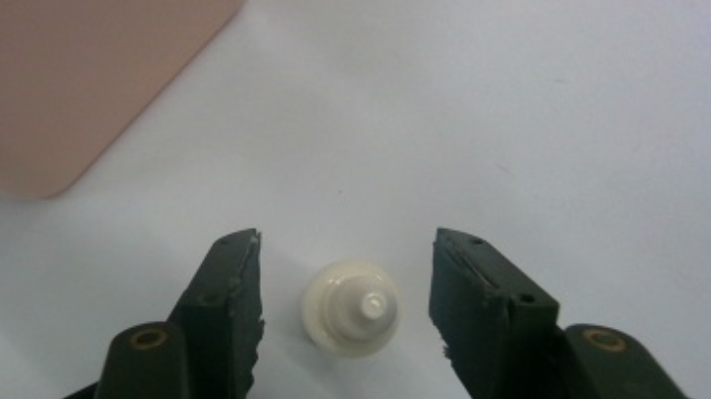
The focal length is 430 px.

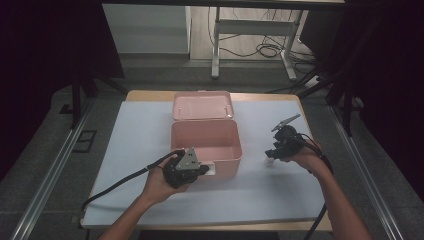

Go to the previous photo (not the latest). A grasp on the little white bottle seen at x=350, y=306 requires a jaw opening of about 4 cm.
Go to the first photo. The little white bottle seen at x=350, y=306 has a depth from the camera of 18 cm.
